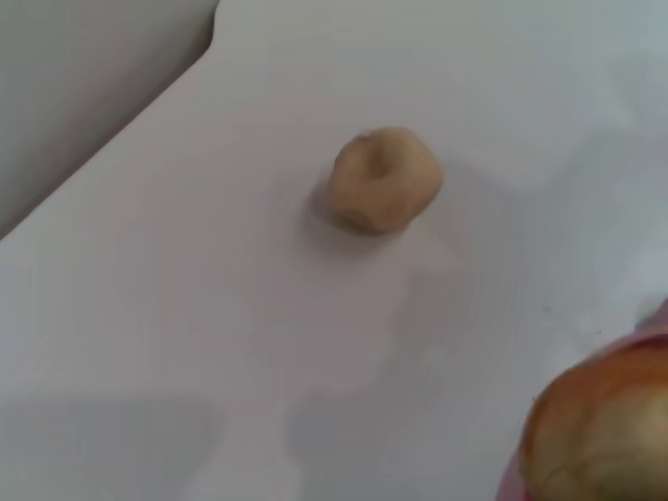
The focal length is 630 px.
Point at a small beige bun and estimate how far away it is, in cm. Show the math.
Pixel: (384, 181)
Opposite edges: (350, 230), (415, 133)
Span in the image = √((415 − 350)² + (230 − 133)²) = 117 px
Actual span ≈ 6.5 cm
Depth = focal length × actual span ÷ span in the image = 630 × 6.5 ÷ 117 = 35.0 cm
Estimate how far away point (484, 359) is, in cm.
32.4
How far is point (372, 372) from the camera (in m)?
0.314
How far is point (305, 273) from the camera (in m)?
0.340
